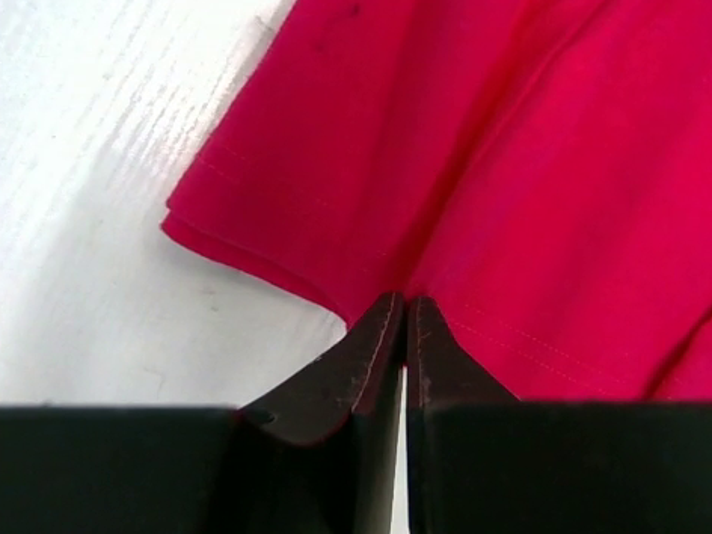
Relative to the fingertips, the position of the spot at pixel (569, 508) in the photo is lower.
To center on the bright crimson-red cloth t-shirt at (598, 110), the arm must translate right.
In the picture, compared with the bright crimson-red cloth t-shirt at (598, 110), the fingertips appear lower.
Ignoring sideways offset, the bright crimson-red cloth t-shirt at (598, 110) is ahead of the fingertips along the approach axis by 59mm.
